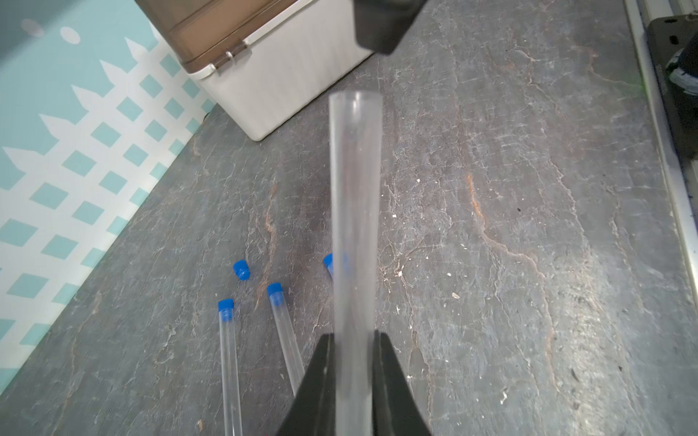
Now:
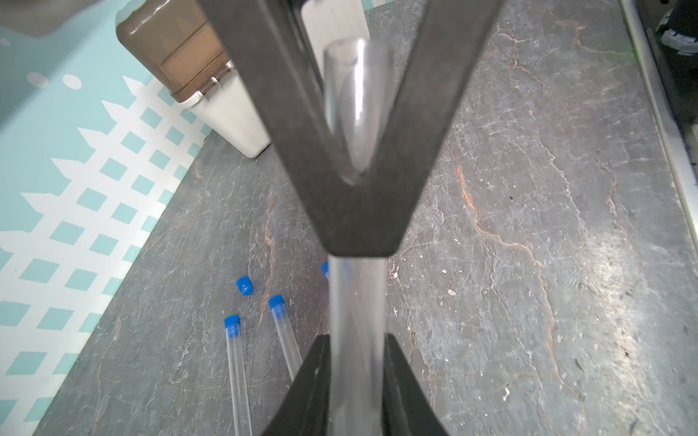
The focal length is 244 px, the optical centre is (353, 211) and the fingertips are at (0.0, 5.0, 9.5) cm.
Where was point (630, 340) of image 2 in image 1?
[624, 355]
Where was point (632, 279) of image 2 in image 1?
[629, 298]
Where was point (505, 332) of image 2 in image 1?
[505, 339]
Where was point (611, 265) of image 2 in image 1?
[610, 283]
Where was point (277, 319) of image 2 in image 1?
[275, 306]
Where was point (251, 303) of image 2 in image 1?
[246, 289]
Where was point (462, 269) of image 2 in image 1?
[467, 274]
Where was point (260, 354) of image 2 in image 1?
[254, 341]
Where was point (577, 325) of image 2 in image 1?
[575, 337]
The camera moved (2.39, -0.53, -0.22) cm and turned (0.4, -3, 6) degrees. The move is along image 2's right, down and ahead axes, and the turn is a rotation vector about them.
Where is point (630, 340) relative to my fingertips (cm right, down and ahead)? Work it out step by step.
Same point in image 1: (624, 355)
Lens distortion: small
Corrected for the turn = (624, 355) rotated by (-0.4, 3, -6) degrees = (671, 335)
Shift in x = 671 - 630 = 41 px
Pixels from centre = 671 - 353 = 318 px
Depth = (focal length * move right - pixels from centre * move ahead) / shift = (244 * 2.39 - 318 * (-0.22)) / 41 = (583.16 - (-69.96)) / 41 = 653.12 / 41 = 15.9 cm
Right of the camera ≈ 18.1 cm
Down from the camera ≈ 7.9 cm
Offset = (right, down, depth) - fingertips = (18.1, 7.9, 15.9) - (0.0, 5.0, 9.5) = (18.1, 2.9, 6.4) cm
Would the fingertips close on that exact spot? no
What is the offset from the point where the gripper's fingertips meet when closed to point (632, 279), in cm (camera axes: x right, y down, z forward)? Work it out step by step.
Same point in image 1: (629, 298)
Lens distortion: small
Corrected for the turn = (629, 298) rotated by (-0.4, 3, -6) degrees = (669, 274)
Shift in x = 669 - 632 = 37 px
Pixels from centre = 669 - 353 = 316 px
Depth = (focal length * move right - pixels from centre * move ahead) / shift = (244 * 2.39 - 316 * (-0.22)) / 37 = (583.16 - (-69.52)) / 37 = 652.68 / 37 = 17.6 cm
Right of the camera ≈ 20.2 cm
Down from the camera ≈ 4.6 cm
Offset = (right, down, depth) - fingertips = (20.2, 4.6, 17.6) - (0.0, 5.0, 9.5) = (20.2, -0.4, 8.1) cm
Would the fingertips close on that exact spot? no
